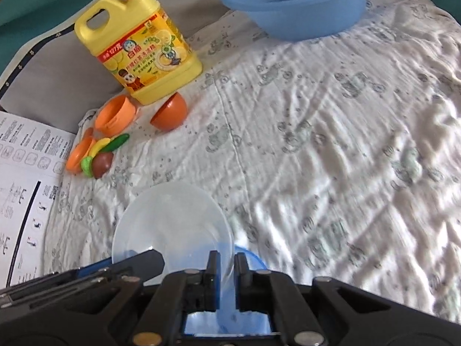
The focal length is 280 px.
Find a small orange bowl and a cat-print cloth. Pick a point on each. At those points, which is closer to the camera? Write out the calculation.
Small orange bowl: at (170, 117), depth ~ 39.3 cm
Cat-print cloth: at (355, 157), depth ~ 25.0 cm
Comparison: 25.0 < 39.3
Closer: cat-print cloth
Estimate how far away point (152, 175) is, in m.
0.398
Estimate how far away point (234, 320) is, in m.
0.232
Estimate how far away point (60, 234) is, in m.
0.477
